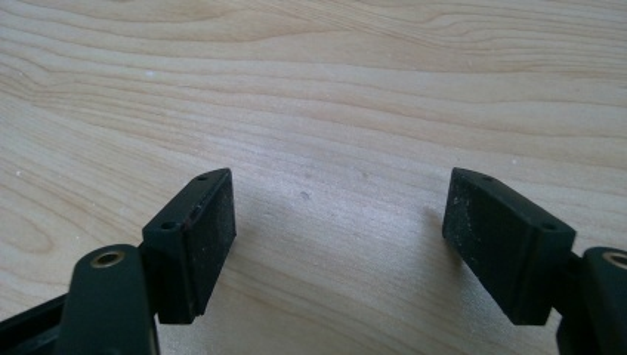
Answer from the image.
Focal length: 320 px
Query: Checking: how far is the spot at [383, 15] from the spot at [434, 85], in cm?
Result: around 4.8 cm
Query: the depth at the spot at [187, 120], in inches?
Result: around 5.2 in
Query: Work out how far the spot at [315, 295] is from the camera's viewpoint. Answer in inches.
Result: around 3.9 in
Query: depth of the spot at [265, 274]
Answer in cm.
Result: around 10.2 cm
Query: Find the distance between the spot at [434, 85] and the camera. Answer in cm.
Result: around 13.4 cm
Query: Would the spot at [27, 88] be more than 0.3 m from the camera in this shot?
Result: no
